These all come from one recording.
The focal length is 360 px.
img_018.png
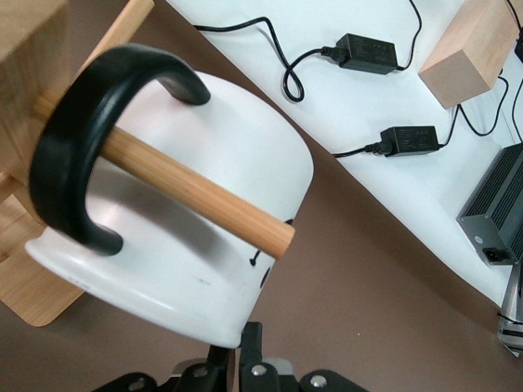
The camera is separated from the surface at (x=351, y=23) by 0.621 m.
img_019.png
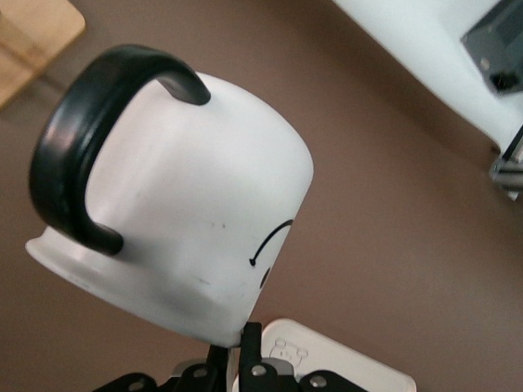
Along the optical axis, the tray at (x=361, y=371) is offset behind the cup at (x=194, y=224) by 0.464 m.
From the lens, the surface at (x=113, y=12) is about 0.442 m away.
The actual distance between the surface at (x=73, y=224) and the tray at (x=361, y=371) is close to 0.603 m.
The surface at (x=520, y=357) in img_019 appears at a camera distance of 0.659 m.
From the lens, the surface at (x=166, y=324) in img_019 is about 0.107 m away.
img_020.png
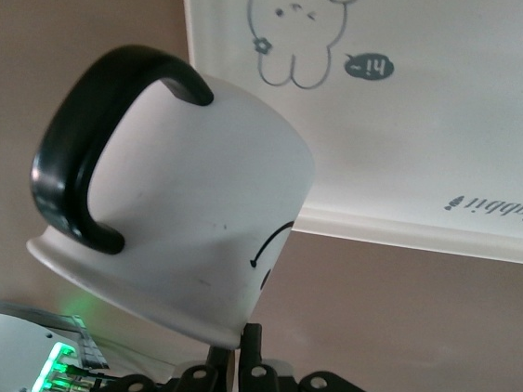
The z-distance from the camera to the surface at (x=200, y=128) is 0.125 m.
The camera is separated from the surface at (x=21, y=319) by 0.535 m.
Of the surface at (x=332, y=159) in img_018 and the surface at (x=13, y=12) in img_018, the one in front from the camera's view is the surface at (x=13, y=12) in img_018.
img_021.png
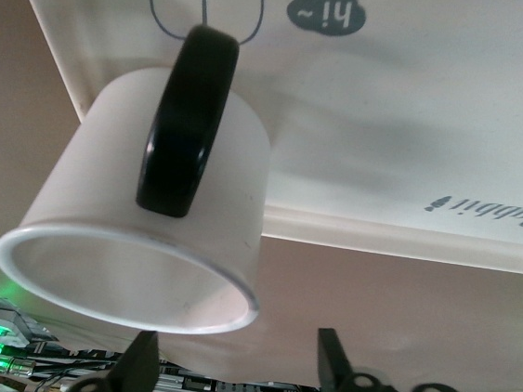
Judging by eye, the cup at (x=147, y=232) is 0.102 m from the camera.
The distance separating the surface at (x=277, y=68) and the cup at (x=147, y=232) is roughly 0.088 m.
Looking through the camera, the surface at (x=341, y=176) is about 0.198 m away.
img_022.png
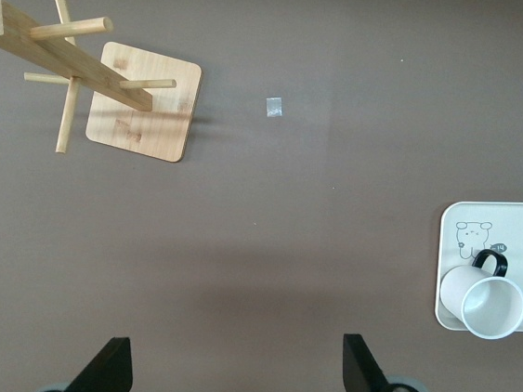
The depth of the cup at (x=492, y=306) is 0.561 m.
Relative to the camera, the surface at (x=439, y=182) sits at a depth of 0.588 m.
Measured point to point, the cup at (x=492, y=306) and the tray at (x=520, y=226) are 0.144 m apart.
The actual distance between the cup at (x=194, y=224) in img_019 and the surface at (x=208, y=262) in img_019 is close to 0.013 m.
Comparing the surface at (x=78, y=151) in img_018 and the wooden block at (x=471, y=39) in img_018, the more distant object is the wooden block at (x=471, y=39) in img_018.
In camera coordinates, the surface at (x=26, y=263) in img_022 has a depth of 0.610 m.
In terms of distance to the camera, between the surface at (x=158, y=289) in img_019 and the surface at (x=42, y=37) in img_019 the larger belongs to the surface at (x=42, y=37) in img_019.
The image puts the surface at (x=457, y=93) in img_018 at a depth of 0.667 m.
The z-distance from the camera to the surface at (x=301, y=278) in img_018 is 0.478 m.
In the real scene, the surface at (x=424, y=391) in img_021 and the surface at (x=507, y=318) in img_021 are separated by 0.302 m, point to point.
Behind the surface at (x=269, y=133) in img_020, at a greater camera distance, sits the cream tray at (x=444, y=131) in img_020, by 0.097 m.
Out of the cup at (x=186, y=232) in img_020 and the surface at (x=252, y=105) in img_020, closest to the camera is the cup at (x=186, y=232) in img_020.
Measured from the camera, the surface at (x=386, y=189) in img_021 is 0.203 m away.
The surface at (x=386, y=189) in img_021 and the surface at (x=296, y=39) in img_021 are 0.103 m apart.
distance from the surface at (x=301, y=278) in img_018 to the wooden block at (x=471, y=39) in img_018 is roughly 0.511 m
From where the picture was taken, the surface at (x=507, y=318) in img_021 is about 0.332 m away.
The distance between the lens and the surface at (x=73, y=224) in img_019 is 0.084 m.
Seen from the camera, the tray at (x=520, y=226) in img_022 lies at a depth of 0.589 m.
